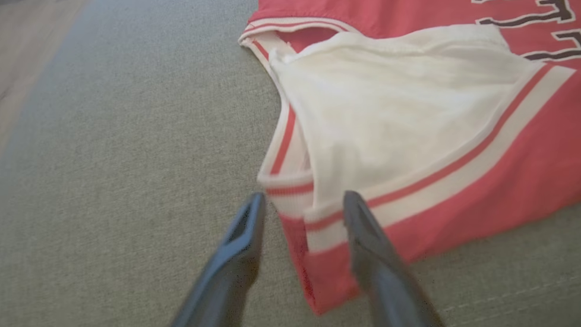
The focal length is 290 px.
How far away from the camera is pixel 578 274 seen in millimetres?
116

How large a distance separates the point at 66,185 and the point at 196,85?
0.100 meters

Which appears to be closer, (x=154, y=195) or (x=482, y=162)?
(x=482, y=162)

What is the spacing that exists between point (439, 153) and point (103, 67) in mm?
257

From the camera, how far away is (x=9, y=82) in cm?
104.1

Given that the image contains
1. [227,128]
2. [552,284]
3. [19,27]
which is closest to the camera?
[552,284]

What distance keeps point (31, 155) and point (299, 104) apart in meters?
0.197

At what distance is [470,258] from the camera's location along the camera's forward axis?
0.125 m

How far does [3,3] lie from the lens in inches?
58.62

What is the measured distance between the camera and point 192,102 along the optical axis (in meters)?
0.188

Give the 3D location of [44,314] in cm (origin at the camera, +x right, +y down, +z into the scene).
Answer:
(-12.5, 7.7, 14.8)

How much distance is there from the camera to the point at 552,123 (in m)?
0.131

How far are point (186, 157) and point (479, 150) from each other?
15.2 centimetres

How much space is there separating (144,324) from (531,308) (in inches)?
6.61

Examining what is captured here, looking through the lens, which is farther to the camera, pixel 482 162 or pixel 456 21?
pixel 456 21

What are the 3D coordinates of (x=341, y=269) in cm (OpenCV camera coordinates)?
(2.2, 4.5, 12.3)

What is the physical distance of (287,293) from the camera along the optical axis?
129mm

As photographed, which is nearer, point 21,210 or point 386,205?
point 386,205

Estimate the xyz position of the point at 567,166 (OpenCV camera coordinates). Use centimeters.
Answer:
(12.6, 0.1, 12.4)

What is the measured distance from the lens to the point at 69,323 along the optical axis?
0.143 metres

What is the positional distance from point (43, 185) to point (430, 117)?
235 millimetres

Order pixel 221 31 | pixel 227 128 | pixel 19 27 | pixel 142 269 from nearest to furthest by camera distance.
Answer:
pixel 142 269 → pixel 227 128 → pixel 221 31 → pixel 19 27

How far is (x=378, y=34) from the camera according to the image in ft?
0.586
